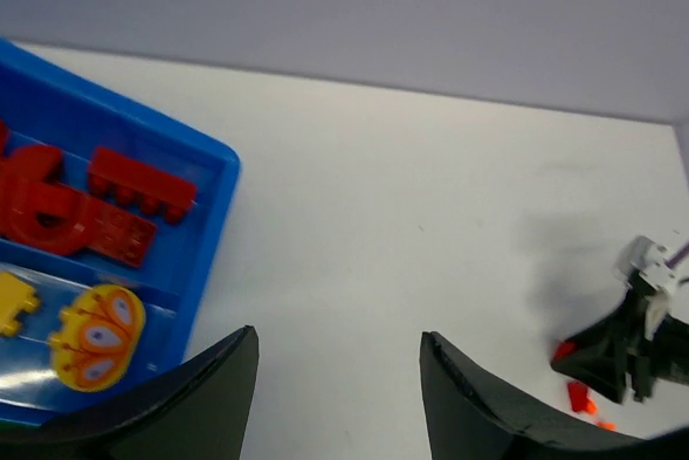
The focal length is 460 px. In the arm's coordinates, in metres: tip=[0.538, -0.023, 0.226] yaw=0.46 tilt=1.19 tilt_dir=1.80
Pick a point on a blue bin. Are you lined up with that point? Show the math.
Blue bin: at (48, 105)
Spot straight below the gripper: (203, 369)
Error right in the image ≈ -0.110 m
Error up in the image ≈ 0.136 m
Image right, in the arm's axes = (cos(yaw), sin(yaw)) = (cos(0.46), sin(0.46)) = (0.896, 0.444)
Image up, in the arm's axes = (-sin(yaw), cos(yaw)) = (-0.444, 0.896)
Move = error right × image right + error up × image up = -0.110 × (0.896, 0.444) + 0.136 × (-0.444, 0.896) = (-0.159, 0.073) m
Goal = tip + move = (0.538, -0.023) + (-0.159, 0.073) = (0.379, 0.050) m
Distance to move = √((-0.159)² + 0.073²) = 0.175 m
Lined up (within 0.02 m)? 0.175 ≥ 0.02, so no
